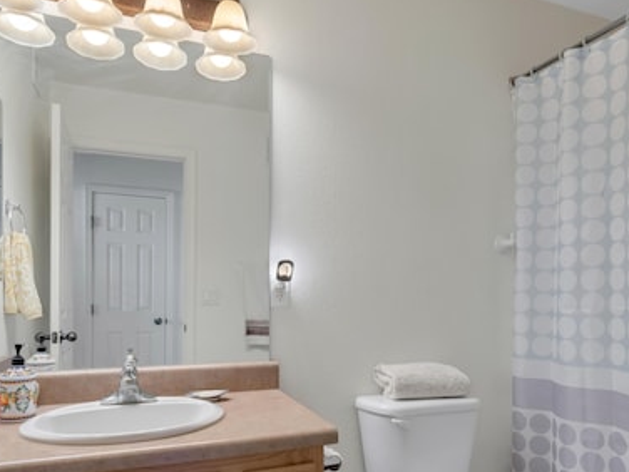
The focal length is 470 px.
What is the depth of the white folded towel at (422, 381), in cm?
180.8
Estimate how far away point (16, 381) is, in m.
1.265
